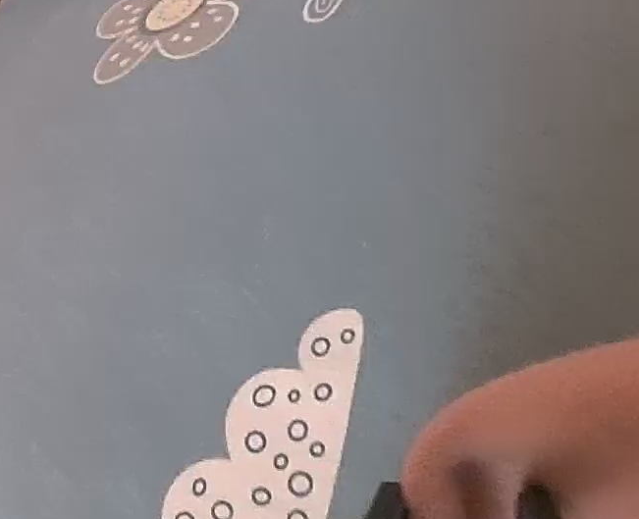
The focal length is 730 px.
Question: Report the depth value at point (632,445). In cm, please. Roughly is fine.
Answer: 14cm.

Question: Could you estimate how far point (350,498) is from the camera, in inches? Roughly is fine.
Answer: 9in.

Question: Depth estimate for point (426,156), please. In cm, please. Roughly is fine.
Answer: 31cm.

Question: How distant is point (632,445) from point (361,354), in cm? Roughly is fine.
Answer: 13cm.

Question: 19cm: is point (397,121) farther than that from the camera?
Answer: Yes.

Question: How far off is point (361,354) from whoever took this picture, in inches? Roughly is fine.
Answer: 10in.

